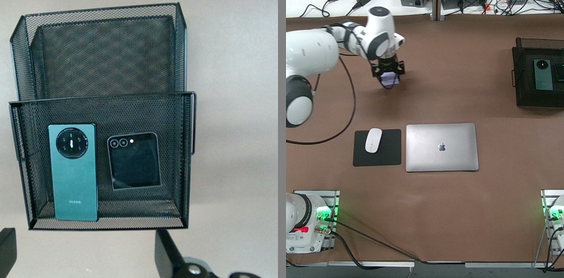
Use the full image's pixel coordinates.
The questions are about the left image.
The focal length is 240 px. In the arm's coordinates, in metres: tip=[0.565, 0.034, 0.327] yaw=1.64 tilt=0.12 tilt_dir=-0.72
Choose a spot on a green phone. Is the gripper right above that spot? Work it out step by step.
Green phone: pixel (73, 172)
Where the gripper would land: (106, 160)
Gap right in the picture ≈ -0.049 m
Gap up in the picture ≈ -0.017 m
Picture right, in the arm's axes = (cos(yaw), sin(yaw)) = (cos(1.64), sin(1.64)) = (-0.069, 0.998)
Picture up, in the arm's axes = (-sin(yaw), cos(yaw)) = (-0.998, -0.069)
Move = gap right * picture right + gap up * picture up = -0.049 * (-0.069, 0.998) + (-0.017) * (-0.998, -0.069) = (0.020, -0.048) m
Goal = tip + move = (0.565, 0.034) + (0.020, -0.048) = (0.585, -0.014) m
Length of the move = sqrt(0.020^2 + (-0.048)^2) = 0.052 m
Lined up (within 0.02 m)? 0.052 >= 0.02, so no
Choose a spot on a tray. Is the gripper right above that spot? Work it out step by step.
Tray: pixel (185, 154)
Where the gripper would land: (106, 160)
Gap right in the picture ≈ 0.116 m
Gap up in the picture ≈ 0.012 m
Picture right, in the arm's axes = (cos(yaw), sin(yaw)) = (cos(1.64), sin(1.64)) = (-0.069, 0.998)
Picture up, in the arm's axes = (-sin(yaw), cos(yaw)) = (-0.998, -0.069)
Move = gap right * picture right + gap up * picture up = 0.116 * (-0.069, 0.998) + 0.012 * (-0.998, -0.069) = (-0.020, 0.115) m
Goal = tip + move = (0.565, 0.034) + (-0.020, 0.115) = (0.545, 0.149) m
Length of the move = sqrt((-0.020)^2 + 0.115^2) = 0.117 m
Lined up (within 0.02 m)? 0.117 >= 0.02, so no
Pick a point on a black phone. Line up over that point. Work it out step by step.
Black phone: pixel (134, 160)
Where the gripper would land: (106, 160)
Gap right in the picture ≈ 0.041 m
Gap up in the picture ≈ 0.004 m
Picture right, in the arm's axes = (cos(yaw), sin(yaw)) = (cos(1.64), sin(1.64)) = (-0.069, 0.998)
Picture up, in the arm's axes = (-sin(yaw), cos(yaw)) = (-0.998, -0.069)
Move = gap right * picture right + gap up * picture up = 0.041 * (-0.069, 0.998) + 0.004 * (-0.998, -0.069) = (-0.007, 0.041) m
Goal = tip + move = (0.565, 0.034) + (-0.007, 0.041) = (0.558, 0.075) m
Length of the move = sqrt((-0.007)^2 + 0.041^2) = 0.042 m
Already lined up (within 0.02 m)? 0.042 >= 0.02, so no
